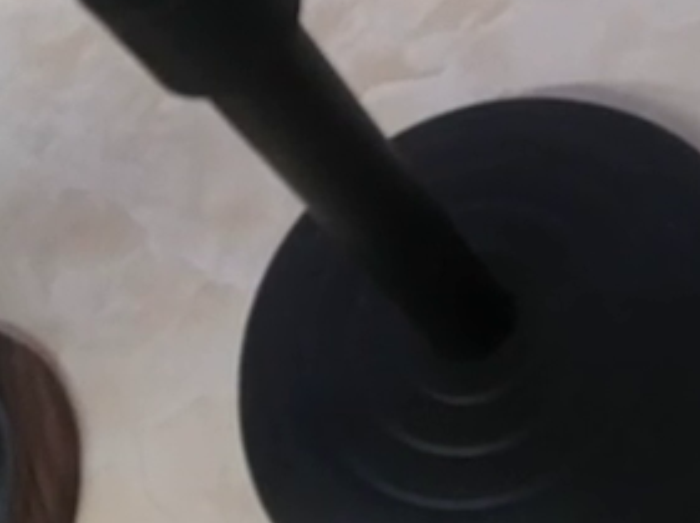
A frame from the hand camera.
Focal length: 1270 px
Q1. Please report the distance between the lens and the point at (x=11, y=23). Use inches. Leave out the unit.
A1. 14.5

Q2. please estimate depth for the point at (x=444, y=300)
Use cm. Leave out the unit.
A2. 21.5

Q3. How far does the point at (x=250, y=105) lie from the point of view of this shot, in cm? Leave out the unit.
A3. 16.1

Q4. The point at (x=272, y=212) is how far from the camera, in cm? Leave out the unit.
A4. 29.6

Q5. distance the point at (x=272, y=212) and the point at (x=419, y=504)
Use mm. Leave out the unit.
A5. 92

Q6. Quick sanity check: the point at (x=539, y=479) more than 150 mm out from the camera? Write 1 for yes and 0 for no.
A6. 1

